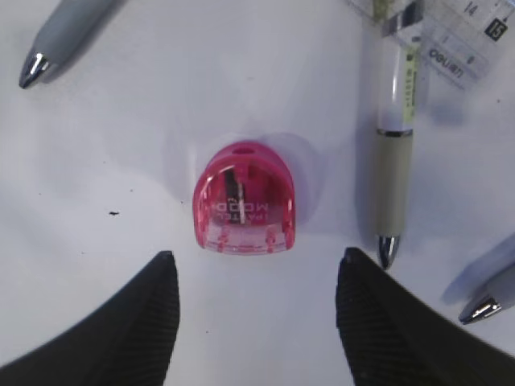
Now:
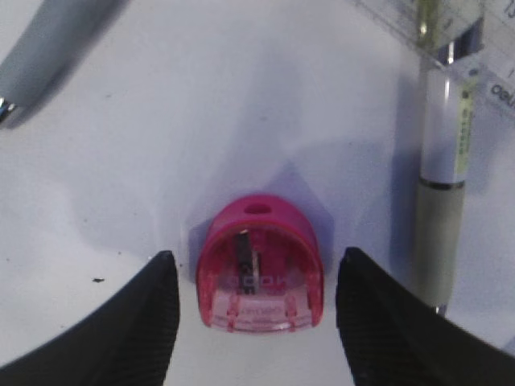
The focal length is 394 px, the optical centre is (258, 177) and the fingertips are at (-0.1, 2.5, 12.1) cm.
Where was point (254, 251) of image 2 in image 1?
[239, 184]
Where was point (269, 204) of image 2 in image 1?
[253, 148]
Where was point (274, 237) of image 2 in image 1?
[256, 172]
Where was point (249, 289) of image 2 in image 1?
[234, 214]
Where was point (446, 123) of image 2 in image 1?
[396, 81]
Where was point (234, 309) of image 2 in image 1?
[224, 235]
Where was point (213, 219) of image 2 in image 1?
[208, 160]
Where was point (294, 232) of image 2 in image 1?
[272, 169]
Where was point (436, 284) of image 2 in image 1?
[392, 216]
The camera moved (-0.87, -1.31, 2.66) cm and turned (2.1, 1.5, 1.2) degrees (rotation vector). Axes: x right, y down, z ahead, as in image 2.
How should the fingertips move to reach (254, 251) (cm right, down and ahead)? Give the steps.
Match in image 1: (239, 184)
Lens distortion: small
With the camera's turn undone = (239, 184) rotated by (-2.1, -1.5, -1.2) degrees = (229, 199)
Parallax in y = 199 - 251 = -52 px
Pixels from centre = 199 - 177 = 22 px
Depth = (focal length * move down - pixels from centre * move ahead) / parallax = (394 * (-1.31) - 22 * 2.66) / (-52) = (-516.14 - 58.52) / (-52) = -574.66 / (-52) = 11.1 cm
Right of the camera = (x - centre x) * depth / focal length = (254 - 258) * 11.1 / 394 = -0.1 cm
Down from the camera = (y - centre y) * depth / focal length = (251 - 177) * 11.1 / 394 = 2.1 cm
From the fingertips = (right, down, depth) - fingertips = (-0.1, 2.1, 11.1) - (-0.1, 2.5, 12.1) = (0.0, -0.4, -1.0) cm
Between the fingers? yes
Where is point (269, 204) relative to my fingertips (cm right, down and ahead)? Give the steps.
Match in image 1: (253, 148)
Lens distortion: small
With the camera's turn undone = (253, 148) rotated by (-2.1, -1.5, -1.2) degrees = (242, 163)
Parallax in y = 163 - 204 = -41 px
Pixels from centre = 163 - 177 = -14 px
Depth = (focal length * move down - pixels from centre * move ahead) / parallax = (394 * (-1.31) - (-14) * 2.66) / (-41) = (-516.14 - (-37.24)) / (-41) = -478.9 / (-41) = 11.7 cm
Right of the camera = (x - centre x) * depth / focal length = (269 - 258) * 11.7 / 394 = 0.3 cm
Down from the camera = (y - centre y) * depth / focal length = (204 - 177) * 11.7 / 394 = 0.8 cm
From the fingertips = (right, down, depth) - fingertips = (0.3, 0.8, 11.7) - (-0.1, 2.5, 12.1) = (0.4, -1.7, -0.4) cm
Between the fingers? maybe
